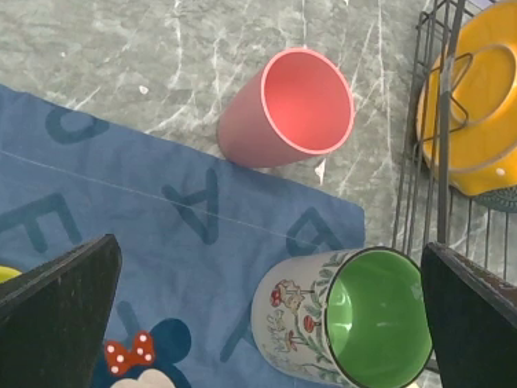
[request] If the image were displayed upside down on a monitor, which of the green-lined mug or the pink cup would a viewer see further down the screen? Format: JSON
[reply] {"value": "the pink cup"}
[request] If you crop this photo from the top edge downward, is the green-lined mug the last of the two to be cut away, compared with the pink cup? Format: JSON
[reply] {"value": "yes"}
